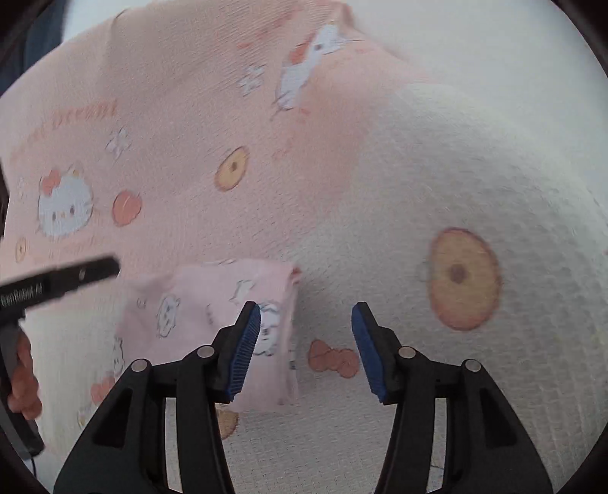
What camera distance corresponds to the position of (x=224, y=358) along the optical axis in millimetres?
76

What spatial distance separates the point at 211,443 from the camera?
0.131 ft

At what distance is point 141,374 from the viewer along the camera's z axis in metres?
0.059

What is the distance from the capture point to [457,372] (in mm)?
64

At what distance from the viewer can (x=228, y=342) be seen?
85 mm

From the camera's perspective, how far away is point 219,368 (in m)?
0.072

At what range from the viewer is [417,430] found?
0.140ft

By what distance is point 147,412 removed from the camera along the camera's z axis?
47mm

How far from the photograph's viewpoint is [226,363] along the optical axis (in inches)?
2.92
